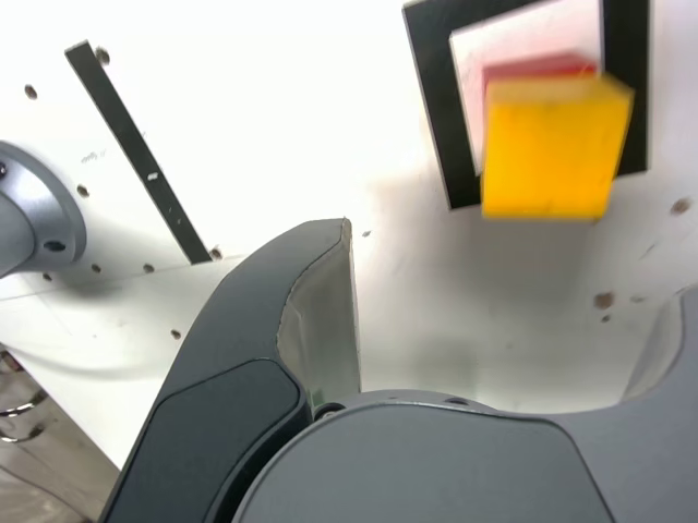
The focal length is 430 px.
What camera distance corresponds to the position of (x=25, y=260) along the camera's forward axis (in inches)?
12.32

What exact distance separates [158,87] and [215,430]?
0.24 metres

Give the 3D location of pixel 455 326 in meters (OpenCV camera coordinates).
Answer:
(0.074, 0.044, 0.289)

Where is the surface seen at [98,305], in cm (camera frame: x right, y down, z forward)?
(-21.4, 3.8, 36.6)

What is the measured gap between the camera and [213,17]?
216mm

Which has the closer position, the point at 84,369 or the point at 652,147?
the point at 652,147

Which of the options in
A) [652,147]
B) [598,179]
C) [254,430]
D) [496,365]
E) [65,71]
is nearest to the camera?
[254,430]

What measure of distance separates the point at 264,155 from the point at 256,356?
0.20 m

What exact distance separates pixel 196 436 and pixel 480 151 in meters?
0.20

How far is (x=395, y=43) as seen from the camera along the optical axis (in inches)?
8.00

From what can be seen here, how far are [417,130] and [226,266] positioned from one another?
16.6cm

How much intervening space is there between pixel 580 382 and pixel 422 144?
200 millimetres

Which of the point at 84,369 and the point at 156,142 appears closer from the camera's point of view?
the point at 156,142

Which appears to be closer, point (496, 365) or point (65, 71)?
point (65, 71)

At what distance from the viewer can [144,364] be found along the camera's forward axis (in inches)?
15.68

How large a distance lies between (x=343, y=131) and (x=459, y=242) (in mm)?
94

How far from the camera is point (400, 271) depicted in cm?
27.4

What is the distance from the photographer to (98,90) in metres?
0.25

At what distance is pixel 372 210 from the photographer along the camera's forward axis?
255 mm

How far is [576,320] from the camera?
265 millimetres

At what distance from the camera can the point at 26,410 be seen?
6.728 feet

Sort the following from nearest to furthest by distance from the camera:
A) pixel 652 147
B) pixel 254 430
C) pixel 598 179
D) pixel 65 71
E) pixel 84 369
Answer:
pixel 254 430 < pixel 598 179 < pixel 652 147 < pixel 65 71 < pixel 84 369

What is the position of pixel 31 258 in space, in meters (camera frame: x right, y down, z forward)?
(-0.234, -0.003, 0.314)
